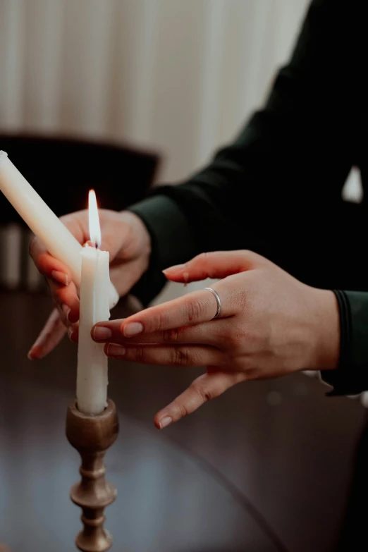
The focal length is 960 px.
I'm curious how wide the white candle seen at (89,317) is. In mm, please. Answer in JSON.
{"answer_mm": 18}
The white candle seen at (89,317) or the silver ring on finger seen at (217,301): which one's larger? Answer in JSON.
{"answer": "white candle"}
